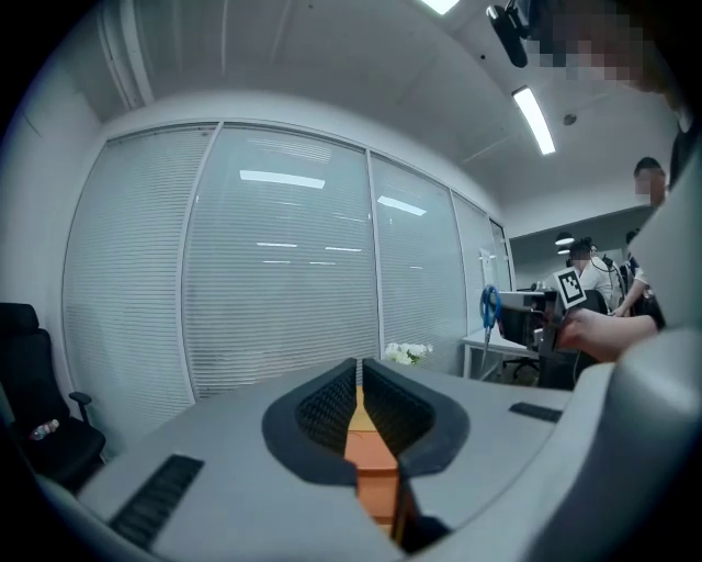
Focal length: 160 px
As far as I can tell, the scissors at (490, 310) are 0.25 metres from the camera.
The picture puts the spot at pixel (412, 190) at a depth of 1.33 metres.
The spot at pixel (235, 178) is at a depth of 0.73 metres.
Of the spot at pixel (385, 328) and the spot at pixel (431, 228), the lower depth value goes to the spot at pixel (385, 328).
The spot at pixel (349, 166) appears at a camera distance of 1.07 metres.
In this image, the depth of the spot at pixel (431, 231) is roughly 1.37 metres.
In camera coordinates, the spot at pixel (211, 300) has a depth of 0.65 metres.
